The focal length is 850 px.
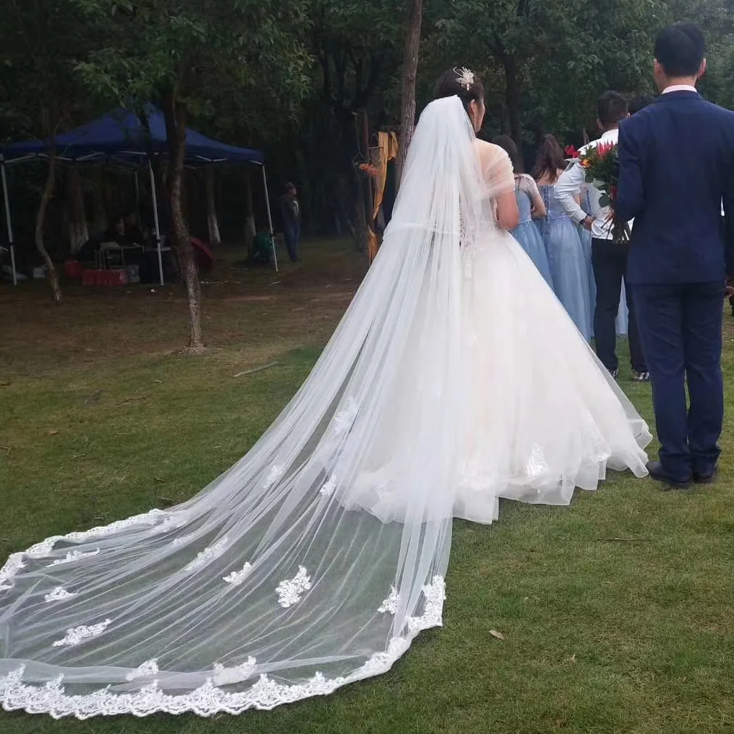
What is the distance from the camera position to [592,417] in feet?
13.8

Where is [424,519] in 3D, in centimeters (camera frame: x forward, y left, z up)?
(350, -24, -63)

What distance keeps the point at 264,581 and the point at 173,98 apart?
7911mm

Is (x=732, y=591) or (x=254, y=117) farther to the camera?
(x=254, y=117)

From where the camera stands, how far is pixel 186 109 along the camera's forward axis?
10.6 meters

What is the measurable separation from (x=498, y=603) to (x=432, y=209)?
1.89 meters

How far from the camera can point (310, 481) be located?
3.71 meters

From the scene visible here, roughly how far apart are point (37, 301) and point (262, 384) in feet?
27.1

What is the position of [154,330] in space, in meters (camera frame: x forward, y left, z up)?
(10.79, 2.70, 0.46)

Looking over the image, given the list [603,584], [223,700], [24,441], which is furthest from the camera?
[24,441]

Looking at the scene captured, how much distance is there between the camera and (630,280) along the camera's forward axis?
3.98 metres

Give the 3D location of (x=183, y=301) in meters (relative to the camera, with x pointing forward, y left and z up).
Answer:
(13.45, 2.90, 1.03)

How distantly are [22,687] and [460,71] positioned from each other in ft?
10.6

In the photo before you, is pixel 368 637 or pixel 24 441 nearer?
pixel 368 637

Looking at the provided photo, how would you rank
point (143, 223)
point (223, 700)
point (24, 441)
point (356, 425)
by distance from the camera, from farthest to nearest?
point (143, 223), point (24, 441), point (356, 425), point (223, 700)

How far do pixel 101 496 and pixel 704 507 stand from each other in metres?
3.06

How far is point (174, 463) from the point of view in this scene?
5114 mm

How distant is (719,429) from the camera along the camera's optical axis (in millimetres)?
3983

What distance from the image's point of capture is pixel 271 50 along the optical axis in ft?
33.4

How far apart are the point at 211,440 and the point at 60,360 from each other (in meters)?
4.18

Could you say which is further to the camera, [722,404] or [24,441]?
[24,441]

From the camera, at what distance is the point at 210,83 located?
35.9ft

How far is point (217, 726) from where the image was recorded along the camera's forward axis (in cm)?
250
